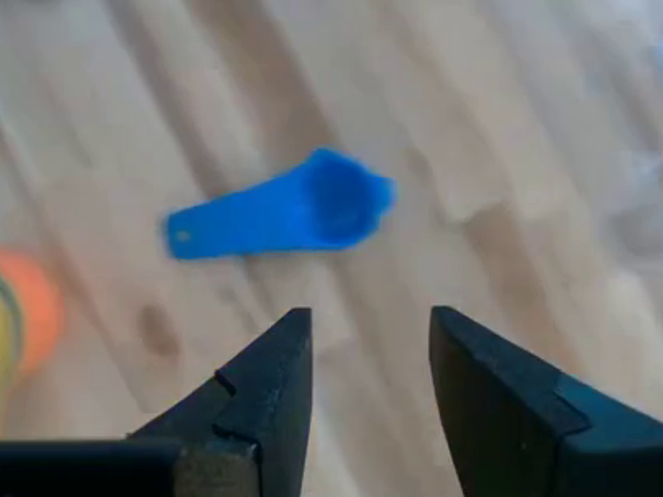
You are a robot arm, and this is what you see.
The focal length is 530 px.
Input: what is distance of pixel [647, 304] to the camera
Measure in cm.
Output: It's roughly 34.9 cm from the lens.
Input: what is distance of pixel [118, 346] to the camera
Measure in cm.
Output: It's roughly 32.4 cm from the lens.
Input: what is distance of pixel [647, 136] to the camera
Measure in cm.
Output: It's roughly 34.4 cm from the lens.
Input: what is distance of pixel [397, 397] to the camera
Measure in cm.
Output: It's roughly 33.9 cm from the lens.
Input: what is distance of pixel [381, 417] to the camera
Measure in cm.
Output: It's roughly 33.9 cm from the lens.
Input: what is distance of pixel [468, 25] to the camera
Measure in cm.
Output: It's roughly 33.2 cm from the lens.
